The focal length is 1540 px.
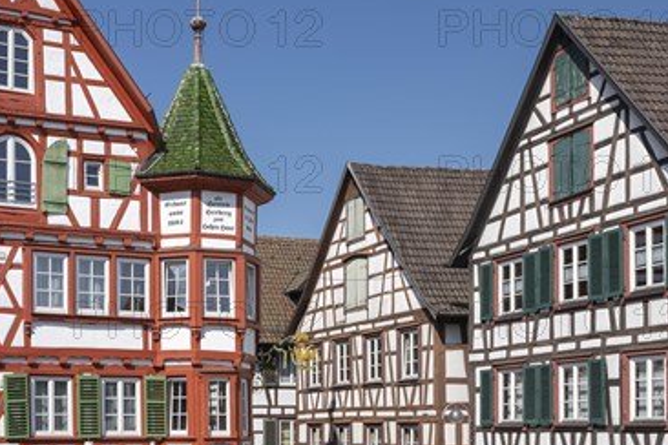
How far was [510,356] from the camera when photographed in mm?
34725

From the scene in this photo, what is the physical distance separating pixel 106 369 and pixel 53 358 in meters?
1.08

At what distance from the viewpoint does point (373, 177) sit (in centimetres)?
4265

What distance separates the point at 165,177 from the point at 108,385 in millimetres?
4088

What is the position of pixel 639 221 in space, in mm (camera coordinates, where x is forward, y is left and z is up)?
(29127, -5710, 17)

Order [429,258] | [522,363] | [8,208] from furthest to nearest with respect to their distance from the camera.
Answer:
[429,258]
[522,363]
[8,208]

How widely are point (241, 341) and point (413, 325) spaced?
1089 cm

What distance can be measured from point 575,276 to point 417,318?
8.51 m

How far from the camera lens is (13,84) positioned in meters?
28.6

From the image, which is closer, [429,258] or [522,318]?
[522,318]

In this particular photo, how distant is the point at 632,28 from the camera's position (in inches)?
1237

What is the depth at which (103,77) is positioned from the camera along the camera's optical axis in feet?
96.7

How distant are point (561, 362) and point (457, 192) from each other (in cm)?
1167

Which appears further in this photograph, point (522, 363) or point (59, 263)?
point (522, 363)

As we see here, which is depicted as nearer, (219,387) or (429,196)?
(219,387)

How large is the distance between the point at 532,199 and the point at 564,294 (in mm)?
2581

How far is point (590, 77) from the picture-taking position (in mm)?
31165

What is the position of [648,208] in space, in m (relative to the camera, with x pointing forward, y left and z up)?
(28.77, -5.81, 0.25)

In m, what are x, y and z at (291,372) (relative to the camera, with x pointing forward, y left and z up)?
(51.99, 1.45, -5.09)

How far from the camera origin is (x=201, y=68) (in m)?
31.5

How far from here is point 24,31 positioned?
28765mm

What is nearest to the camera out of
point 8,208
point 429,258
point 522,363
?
point 8,208

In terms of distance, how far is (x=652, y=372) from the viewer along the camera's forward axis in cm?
2874
